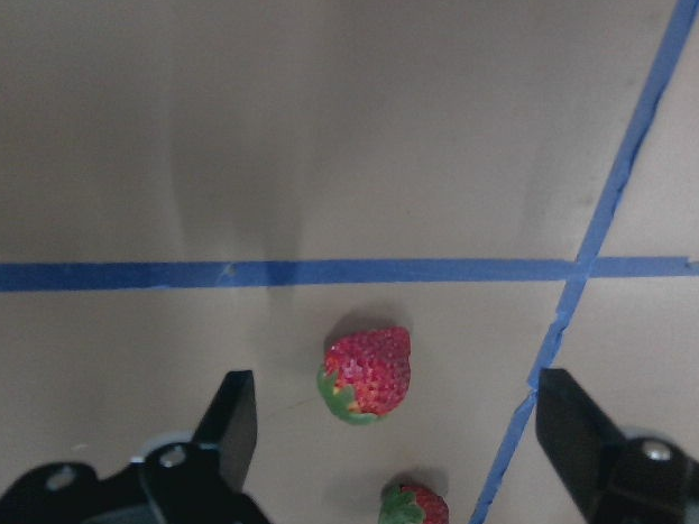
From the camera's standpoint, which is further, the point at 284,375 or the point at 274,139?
the point at 284,375

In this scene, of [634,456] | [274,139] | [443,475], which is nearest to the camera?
[634,456]

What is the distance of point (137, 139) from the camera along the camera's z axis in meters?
0.14

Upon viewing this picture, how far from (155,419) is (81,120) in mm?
110

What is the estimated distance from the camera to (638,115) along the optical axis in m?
0.18

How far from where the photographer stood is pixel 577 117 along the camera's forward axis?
176mm

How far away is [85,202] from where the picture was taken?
0.15 meters

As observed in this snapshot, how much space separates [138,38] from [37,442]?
14.3 centimetres

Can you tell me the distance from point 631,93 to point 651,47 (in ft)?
0.05

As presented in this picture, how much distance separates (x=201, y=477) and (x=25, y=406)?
0.12 m

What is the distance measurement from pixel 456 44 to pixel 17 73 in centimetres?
11.8

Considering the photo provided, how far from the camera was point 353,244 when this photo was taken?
0.585ft

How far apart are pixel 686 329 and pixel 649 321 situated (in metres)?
0.03

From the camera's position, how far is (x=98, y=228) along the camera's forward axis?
6.08 inches

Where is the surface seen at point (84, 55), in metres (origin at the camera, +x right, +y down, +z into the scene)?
(-0.067, -0.052, 0.133)

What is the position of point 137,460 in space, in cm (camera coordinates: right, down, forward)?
(-8.1, 7.6, 20.2)

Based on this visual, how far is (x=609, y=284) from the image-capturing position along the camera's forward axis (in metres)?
0.22

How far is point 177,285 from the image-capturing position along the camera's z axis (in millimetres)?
169

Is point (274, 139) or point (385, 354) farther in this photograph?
point (385, 354)

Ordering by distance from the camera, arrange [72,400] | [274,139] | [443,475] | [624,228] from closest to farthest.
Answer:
[274,139] → [72,400] → [624,228] → [443,475]

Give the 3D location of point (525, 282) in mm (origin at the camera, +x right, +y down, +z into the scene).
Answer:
(70, 8, 206)

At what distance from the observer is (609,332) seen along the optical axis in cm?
23.4

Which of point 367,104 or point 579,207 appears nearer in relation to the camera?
point 367,104
